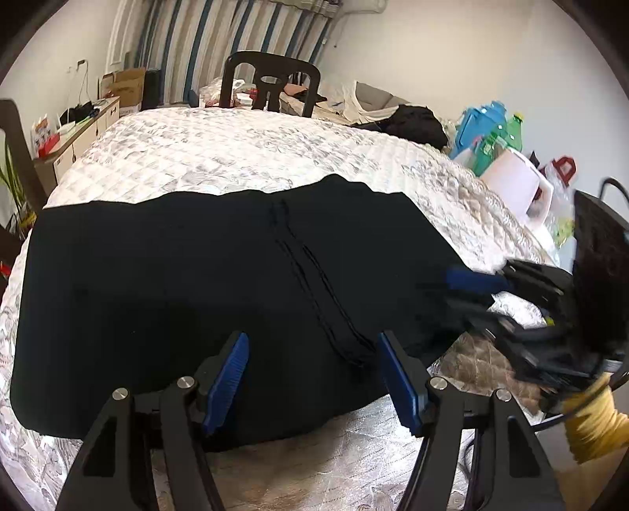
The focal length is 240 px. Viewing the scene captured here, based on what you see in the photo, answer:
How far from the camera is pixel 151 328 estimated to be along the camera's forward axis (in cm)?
11.8

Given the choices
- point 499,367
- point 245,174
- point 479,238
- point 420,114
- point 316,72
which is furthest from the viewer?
point 420,114

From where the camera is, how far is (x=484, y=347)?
196 millimetres

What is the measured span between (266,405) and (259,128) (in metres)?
0.45

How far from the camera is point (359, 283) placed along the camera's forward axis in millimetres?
169

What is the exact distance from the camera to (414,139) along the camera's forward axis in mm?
1212

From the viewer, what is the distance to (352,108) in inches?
88.31

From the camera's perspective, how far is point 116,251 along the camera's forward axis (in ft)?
0.43

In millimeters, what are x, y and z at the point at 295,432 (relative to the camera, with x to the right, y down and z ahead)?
(-9, 85, 108)

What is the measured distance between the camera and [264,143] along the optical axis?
344mm

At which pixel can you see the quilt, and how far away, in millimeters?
(220, 149), 293 millimeters

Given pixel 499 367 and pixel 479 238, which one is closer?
pixel 499 367

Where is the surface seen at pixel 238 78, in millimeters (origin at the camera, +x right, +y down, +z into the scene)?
(-1130, -2965, 2716)

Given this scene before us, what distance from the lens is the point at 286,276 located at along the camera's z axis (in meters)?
0.17

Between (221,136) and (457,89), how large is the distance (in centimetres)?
235.5

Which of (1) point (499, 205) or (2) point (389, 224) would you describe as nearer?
(2) point (389, 224)

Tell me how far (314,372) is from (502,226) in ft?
1.68

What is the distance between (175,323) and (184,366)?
27mm
